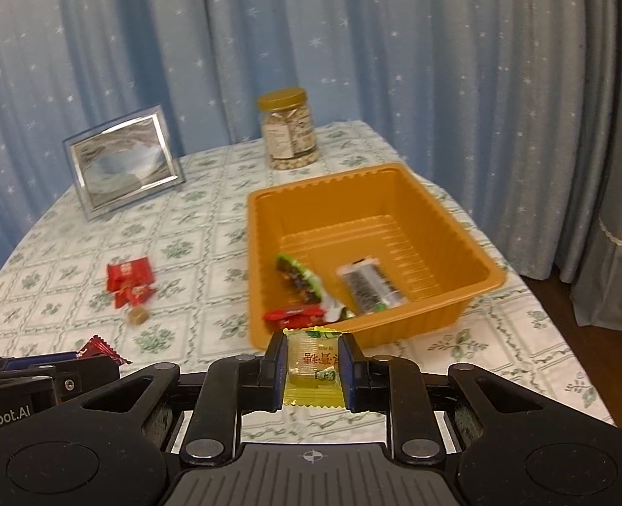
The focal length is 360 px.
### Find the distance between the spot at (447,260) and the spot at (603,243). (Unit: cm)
Approximately 109.4 centimeters

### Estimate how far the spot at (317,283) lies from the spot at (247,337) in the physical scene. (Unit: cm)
Approximately 9.0 centimeters

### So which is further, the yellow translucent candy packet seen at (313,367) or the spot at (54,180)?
The spot at (54,180)

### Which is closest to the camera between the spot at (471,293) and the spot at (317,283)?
The spot at (471,293)

